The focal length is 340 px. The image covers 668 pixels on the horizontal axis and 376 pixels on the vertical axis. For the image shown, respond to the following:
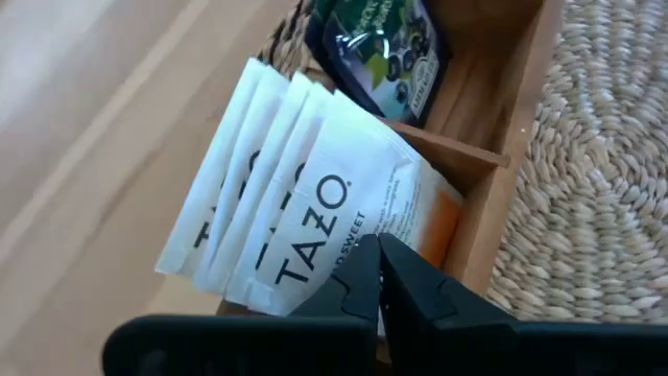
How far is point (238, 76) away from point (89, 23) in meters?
0.11

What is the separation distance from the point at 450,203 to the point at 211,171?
0.08 meters

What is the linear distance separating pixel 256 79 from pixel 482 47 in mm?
121

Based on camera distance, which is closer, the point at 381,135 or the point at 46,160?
the point at 381,135

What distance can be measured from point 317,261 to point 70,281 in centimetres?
14.5

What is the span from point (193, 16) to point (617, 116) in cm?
24.9

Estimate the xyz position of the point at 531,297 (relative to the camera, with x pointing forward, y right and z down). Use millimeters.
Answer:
(149, 87, 47)

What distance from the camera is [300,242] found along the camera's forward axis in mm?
93

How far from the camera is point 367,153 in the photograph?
4.03 inches

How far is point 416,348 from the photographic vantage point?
66 mm

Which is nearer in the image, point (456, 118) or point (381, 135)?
point (381, 135)

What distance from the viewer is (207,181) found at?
9.0 centimetres

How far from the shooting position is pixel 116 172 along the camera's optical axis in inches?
7.10

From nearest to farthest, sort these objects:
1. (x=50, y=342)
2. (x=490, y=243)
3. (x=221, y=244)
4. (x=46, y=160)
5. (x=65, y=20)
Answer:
1. (x=221, y=244)
2. (x=490, y=243)
3. (x=50, y=342)
4. (x=46, y=160)
5. (x=65, y=20)

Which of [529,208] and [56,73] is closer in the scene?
[529,208]

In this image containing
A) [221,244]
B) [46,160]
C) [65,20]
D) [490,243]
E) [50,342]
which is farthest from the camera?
[65,20]

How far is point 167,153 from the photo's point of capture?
182 mm

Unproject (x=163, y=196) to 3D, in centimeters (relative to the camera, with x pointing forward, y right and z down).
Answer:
(17.5, -9.0, 0.3)

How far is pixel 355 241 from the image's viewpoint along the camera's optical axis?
10.0 cm

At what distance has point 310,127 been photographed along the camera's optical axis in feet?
0.31

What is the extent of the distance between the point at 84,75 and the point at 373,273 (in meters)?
0.22

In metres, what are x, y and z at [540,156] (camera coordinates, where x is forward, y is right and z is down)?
(0.169, 0.103, -0.018)

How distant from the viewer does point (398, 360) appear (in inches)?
3.16
